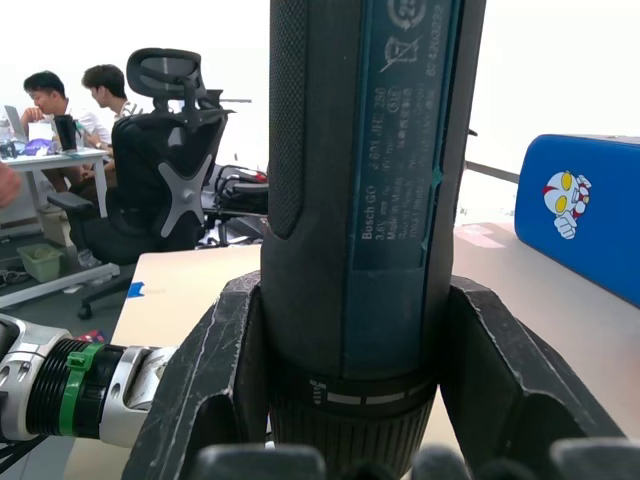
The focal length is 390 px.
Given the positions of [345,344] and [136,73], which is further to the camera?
[136,73]

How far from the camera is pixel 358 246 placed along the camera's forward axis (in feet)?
0.199

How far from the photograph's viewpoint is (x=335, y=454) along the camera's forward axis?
0.075m

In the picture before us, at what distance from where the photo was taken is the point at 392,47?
0.180 feet

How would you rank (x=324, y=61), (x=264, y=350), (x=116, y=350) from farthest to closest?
1. (x=116, y=350)
2. (x=264, y=350)
3. (x=324, y=61)

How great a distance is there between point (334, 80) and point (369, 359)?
0.045 metres

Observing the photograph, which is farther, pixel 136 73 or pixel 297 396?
pixel 136 73

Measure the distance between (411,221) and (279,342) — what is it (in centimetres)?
3.3

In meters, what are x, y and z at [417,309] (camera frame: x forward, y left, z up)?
(0.067, -0.016, -0.013)

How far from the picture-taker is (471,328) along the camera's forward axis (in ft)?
0.217

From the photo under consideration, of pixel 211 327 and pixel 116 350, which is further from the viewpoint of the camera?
pixel 116 350

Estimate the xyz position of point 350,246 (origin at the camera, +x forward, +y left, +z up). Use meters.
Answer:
(0.061, -0.004, -0.002)

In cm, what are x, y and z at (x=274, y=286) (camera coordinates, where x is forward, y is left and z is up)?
(7.0, 0.8, -0.9)

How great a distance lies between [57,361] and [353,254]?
249mm

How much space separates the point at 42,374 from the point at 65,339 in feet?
0.092

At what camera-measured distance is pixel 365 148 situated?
5.7cm

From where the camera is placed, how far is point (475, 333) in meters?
0.065

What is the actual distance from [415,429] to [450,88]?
64 mm

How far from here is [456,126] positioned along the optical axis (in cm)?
6.0

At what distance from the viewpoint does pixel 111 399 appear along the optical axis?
0.220 m

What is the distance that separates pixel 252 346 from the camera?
0.066 metres

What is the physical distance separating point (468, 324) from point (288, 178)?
0.040m

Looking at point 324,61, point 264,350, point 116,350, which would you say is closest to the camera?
point 324,61
